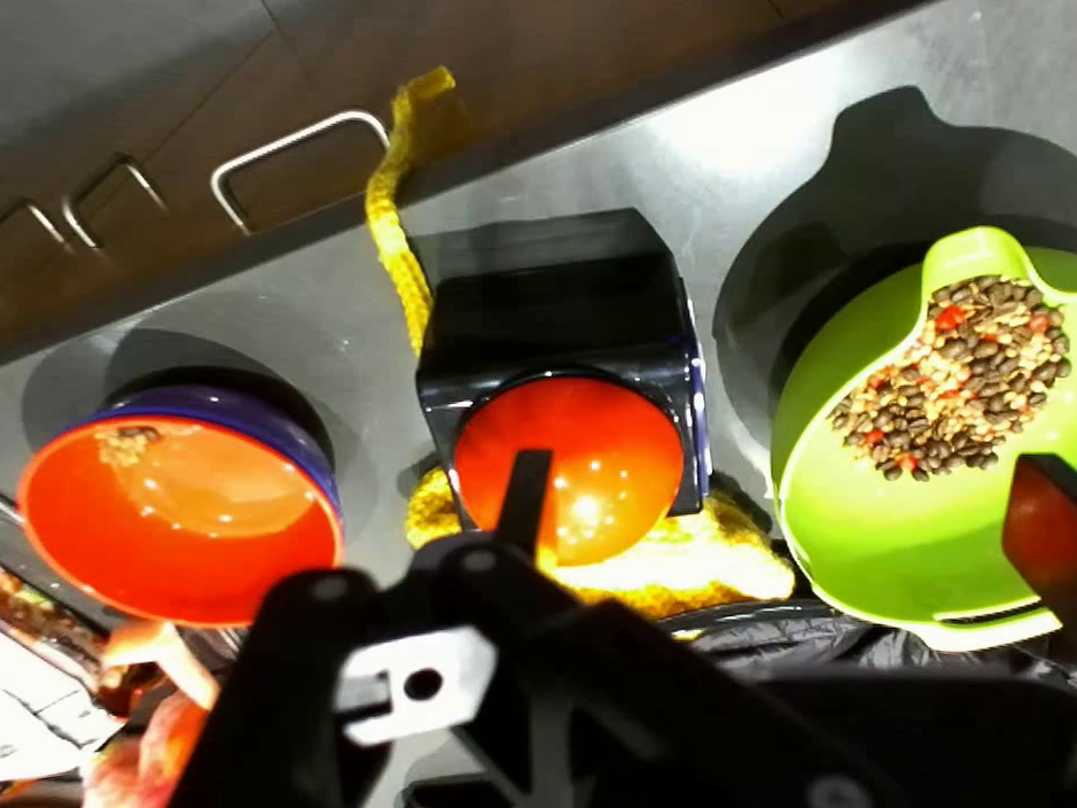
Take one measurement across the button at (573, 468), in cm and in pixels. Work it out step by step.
Actual span: about 8.3 cm
Opposite edges: (474, 414), (663, 517)
Span in pixels = sqrt((663 - 474)^2 + (517 - 414)^2) = 215 px
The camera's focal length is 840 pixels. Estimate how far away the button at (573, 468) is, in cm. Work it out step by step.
Distance = focal length * actual span / span in pixels = 840 * 8.3 / 215 = 32.4 cm
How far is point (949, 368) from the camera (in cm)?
40.6
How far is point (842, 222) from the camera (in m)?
0.371
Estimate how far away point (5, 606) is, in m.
0.464
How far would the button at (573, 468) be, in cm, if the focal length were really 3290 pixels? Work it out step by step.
Distance = focal length * actual span / span in pixels = 3290 * 8.3 / 215 = 127.0 cm
